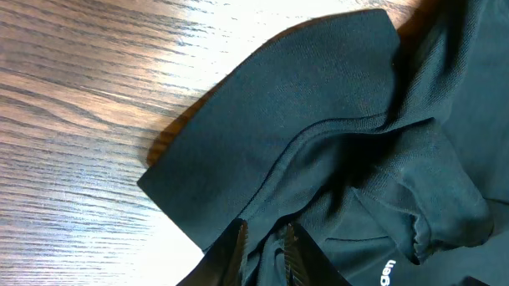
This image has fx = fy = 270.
> How far do I shift left or right to line up with the dark fabric at <355, 138>? In cm, please.
right: 5.2 centimetres
> Advance the TCP 5 centimetres along its approach direction: would it remain short of the dark fabric at <355, 138>?
yes
